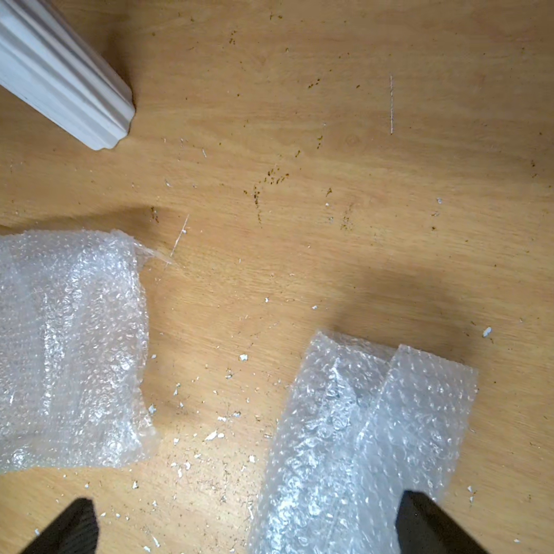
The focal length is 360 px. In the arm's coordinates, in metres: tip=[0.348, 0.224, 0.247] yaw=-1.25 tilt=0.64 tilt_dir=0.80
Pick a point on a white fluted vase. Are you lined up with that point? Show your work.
White fluted vase: at (35, 72)
Where the gripper would land, going straight down: (312, 419)
Offset right in the picture ≈ -0.228 m
Offset up in the picture ≈ 0.261 m
Picture right, in the arm's axes = (cos(yaw), sin(yaw)) = (cos(-1.25), sin(-1.25)) = (0.315, -0.949)
Picture up, in the arm's axes = (-sin(yaw), cos(yaw)) = (0.949, 0.315)
Move = offset right · picture right + offset up · picture up = -0.228 · (0.315, -0.949) + 0.261 · (0.949, 0.315) = (0.176, 0.299) m
Goal = tip + move = (0.348, 0.224) + (0.176, 0.299) = (0.524, 0.523) m
Length of the move = √(0.176² + 0.299²) = 0.347 m
Lined up (within 0.02 m)? 0.347 ≥ 0.02, so no
